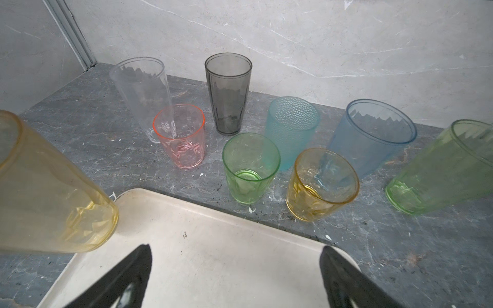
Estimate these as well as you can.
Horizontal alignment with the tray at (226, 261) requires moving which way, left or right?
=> Measured against the claw, the tray at (226, 261) lies left.
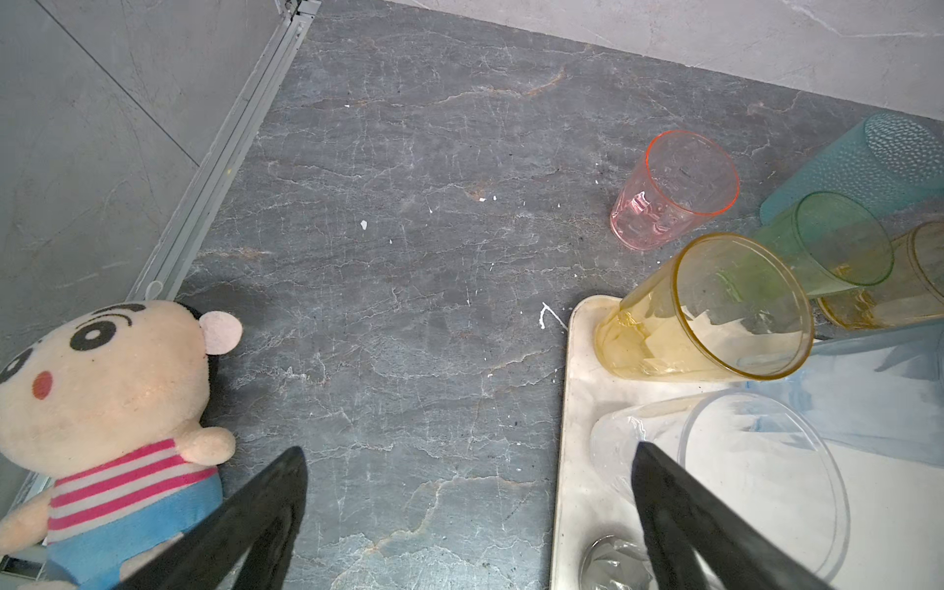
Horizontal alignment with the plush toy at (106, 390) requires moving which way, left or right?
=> Measured against the claw, the plush toy at (106, 390) lies left.
